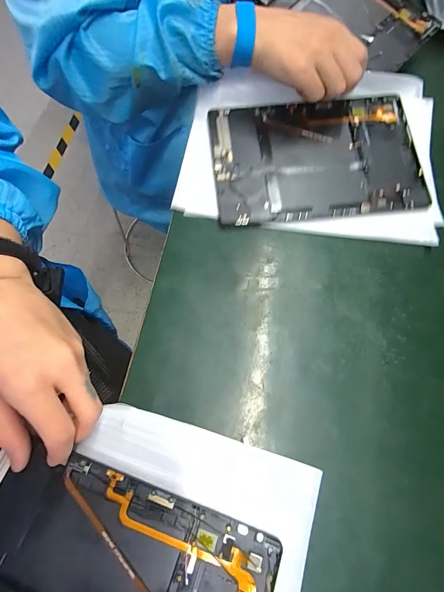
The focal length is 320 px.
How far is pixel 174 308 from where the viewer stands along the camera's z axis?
12.26 inches

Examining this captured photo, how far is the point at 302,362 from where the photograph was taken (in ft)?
0.97

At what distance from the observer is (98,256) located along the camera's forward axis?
3.845ft

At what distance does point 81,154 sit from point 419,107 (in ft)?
4.34

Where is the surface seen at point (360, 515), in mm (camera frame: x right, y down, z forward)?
(105, 167, 245)

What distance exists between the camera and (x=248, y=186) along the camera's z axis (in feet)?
1.21

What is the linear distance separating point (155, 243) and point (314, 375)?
1001mm

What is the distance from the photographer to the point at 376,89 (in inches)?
15.74

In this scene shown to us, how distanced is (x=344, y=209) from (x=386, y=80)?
18.2 cm

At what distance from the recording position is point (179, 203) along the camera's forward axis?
1.166 ft

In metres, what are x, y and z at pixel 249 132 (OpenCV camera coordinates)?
(0.033, -0.197, 0.390)

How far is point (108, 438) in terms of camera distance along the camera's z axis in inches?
10.31

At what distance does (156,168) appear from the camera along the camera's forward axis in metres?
0.62

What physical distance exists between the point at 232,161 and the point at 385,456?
0.33 metres

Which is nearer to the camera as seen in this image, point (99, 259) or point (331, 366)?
point (331, 366)

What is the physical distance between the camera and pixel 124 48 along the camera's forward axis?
0.33 m

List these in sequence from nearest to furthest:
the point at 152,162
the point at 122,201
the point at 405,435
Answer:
1. the point at 405,435
2. the point at 152,162
3. the point at 122,201

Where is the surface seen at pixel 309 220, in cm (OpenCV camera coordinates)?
(9.7, -8.4, 35.9)

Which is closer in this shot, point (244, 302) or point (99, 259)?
point (244, 302)

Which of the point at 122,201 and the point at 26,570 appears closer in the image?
the point at 26,570

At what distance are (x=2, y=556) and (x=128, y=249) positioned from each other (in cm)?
101.3

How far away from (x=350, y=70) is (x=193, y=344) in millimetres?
326

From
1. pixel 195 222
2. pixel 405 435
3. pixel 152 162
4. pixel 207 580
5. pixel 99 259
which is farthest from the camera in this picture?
pixel 99 259
